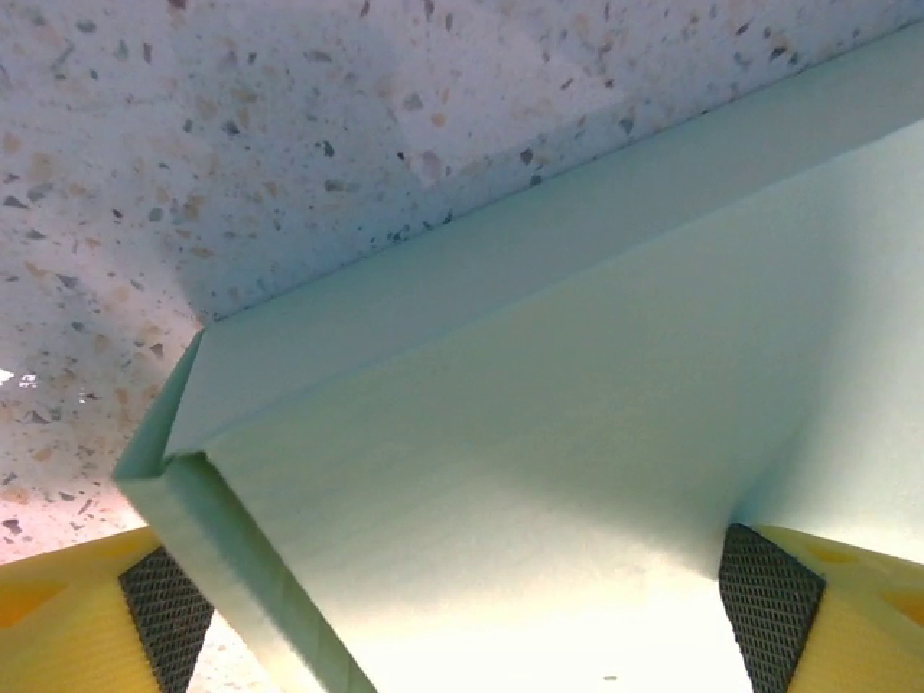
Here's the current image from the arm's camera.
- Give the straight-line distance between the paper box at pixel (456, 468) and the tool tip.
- 31mm.
